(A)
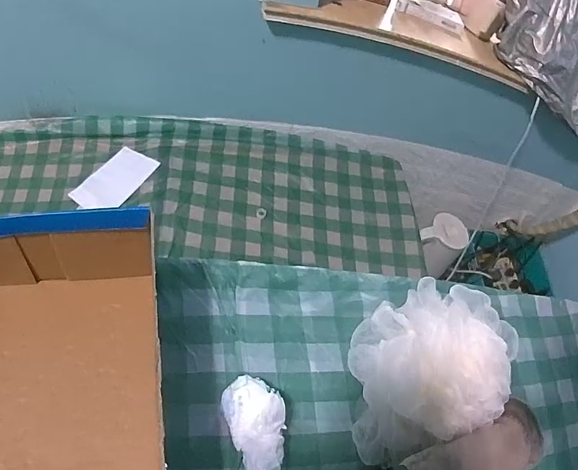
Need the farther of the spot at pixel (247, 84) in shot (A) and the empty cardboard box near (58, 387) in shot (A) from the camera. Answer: spot at pixel (247, 84) in shot (A)
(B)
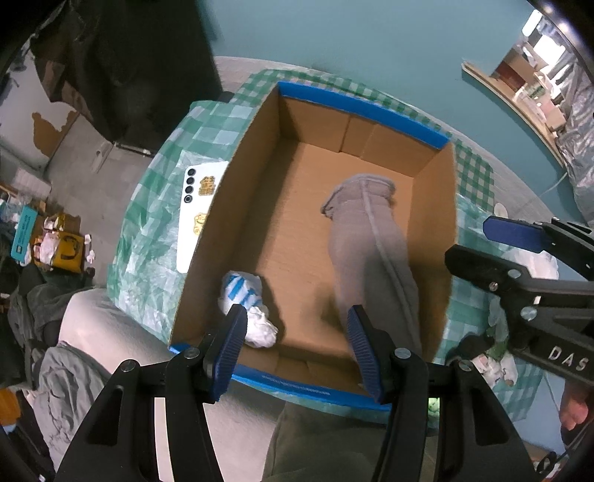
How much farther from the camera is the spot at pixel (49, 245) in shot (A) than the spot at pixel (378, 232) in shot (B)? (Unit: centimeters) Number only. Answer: 13.9
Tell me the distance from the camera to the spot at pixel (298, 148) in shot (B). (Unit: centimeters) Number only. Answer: 31.4
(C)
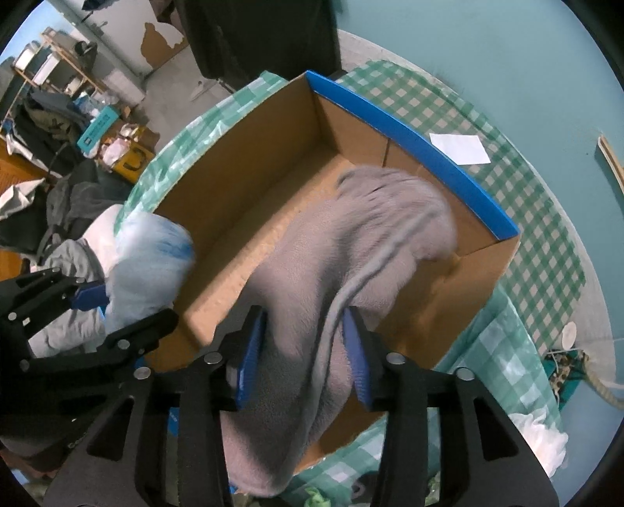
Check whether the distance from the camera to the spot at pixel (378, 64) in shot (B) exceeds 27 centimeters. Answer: Yes
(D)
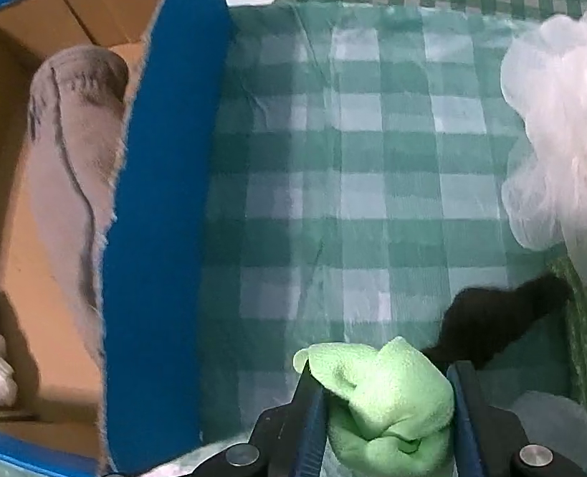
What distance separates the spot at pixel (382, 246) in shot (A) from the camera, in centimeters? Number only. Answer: 96.1
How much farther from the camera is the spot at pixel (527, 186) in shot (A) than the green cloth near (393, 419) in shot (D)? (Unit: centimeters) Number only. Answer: 113.4
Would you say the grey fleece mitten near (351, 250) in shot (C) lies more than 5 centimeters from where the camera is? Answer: Yes
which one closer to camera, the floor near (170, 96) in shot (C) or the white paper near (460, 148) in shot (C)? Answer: white paper
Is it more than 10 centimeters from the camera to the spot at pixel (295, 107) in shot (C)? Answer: Yes
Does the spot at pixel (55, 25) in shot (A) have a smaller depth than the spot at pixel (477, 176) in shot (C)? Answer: No
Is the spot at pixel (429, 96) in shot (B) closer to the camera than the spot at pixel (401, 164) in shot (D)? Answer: No
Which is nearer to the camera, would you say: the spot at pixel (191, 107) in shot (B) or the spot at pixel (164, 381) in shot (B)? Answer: spot at pixel (164, 381) in shot (B)
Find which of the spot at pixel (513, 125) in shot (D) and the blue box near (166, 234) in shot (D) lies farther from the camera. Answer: spot at pixel (513, 125) in shot (D)
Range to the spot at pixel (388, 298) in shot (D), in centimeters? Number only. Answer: 24.0
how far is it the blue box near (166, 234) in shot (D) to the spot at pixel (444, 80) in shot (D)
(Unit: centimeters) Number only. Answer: 20.5
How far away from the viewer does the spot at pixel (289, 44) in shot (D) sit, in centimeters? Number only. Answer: 30.4
